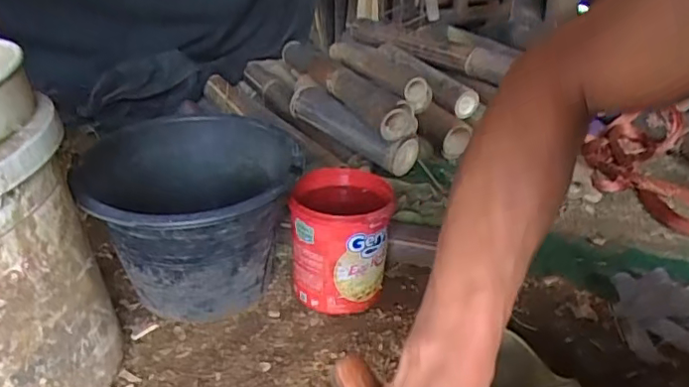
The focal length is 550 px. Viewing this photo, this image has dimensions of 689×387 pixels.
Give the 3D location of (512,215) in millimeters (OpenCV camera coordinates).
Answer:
(107, 14, 352)

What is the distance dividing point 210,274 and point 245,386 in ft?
0.460

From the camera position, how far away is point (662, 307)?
723 mm

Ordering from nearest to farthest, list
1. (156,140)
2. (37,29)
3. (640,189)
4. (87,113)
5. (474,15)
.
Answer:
1. (156,140)
2. (640,189)
3. (87,113)
4. (37,29)
5. (474,15)

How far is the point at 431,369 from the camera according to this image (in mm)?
330

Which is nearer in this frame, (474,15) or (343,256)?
(343,256)

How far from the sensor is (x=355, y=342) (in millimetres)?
719

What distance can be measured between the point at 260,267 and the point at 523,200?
0.457 m

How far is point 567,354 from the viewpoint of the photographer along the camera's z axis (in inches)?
27.60

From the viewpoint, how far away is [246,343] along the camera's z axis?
0.715m

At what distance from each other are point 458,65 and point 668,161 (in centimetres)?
49.8

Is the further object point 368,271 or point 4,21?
point 4,21

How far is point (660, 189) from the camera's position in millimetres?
1047

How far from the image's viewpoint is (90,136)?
45.69 inches

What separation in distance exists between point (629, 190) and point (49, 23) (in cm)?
132.1

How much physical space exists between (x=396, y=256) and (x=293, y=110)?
410 millimetres

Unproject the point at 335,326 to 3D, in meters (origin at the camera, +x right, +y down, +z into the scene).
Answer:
(-0.013, 0.178, 0.740)

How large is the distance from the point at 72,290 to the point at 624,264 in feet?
2.516

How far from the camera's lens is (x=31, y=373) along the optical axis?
543mm

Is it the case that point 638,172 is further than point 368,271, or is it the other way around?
point 638,172

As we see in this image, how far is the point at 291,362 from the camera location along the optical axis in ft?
2.272

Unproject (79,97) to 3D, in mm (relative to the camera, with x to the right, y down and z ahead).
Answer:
(-566, -205, 1187)

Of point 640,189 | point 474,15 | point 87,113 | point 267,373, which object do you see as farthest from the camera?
point 474,15
